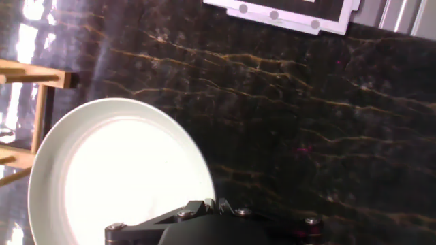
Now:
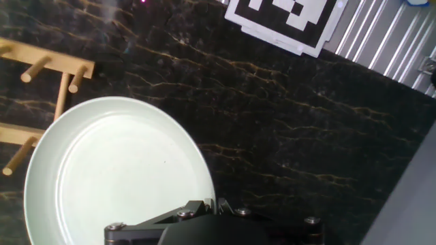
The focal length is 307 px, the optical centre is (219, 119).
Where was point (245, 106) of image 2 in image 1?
[253, 112]
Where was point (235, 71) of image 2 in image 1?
[231, 67]
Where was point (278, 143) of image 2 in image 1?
[312, 164]
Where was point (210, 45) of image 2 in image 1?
[193, 39]
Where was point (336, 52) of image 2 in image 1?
[380, 26]
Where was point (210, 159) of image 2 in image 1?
[217, 187]
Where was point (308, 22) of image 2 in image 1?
out of view
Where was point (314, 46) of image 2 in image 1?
[336, 20]
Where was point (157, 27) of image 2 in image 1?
[131, 26]
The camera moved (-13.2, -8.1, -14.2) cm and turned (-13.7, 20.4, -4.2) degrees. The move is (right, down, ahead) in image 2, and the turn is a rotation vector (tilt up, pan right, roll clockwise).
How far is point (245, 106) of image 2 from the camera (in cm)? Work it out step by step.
Same point in image 1: (253, 112)
Lens distortion: small
Without the rotation = (253, 112) rotated by (13.7, -20.4, 4.2) degrees = (144, 33)
Parallax in x = 144 - 245 = -101 px
Pixels from centre = 144 - 219 = -75 px
Depth = (focal length * move right - pixels from centre * move ahead) / parallax = (307 * (-13.2) - (-75) * (-14.2)) / (-101) = (-4052.4 - 1065) / (-101) = -5117.4 / (-101) = 50.7 cm
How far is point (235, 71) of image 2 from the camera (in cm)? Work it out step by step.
Same point in image 1: (231, 67)
Lens distortion: small
Without the rotation = (231, 67) rotated by (13.7, -20.4, 4.2) degrees = (122, -22)
Parallax in x = 122 - 235 = -113 px
Pixels from centre = 122 - 219 = -97 px
Depth = (focal length * move right - pixels from centre * move ahead) / parallax = (307 * (-13.2) - (-97) * (-14.2)) / (-113) = (-4052.4 - 1377.4) / (-113) = -5429.8 / (-113) = 48.1 cm
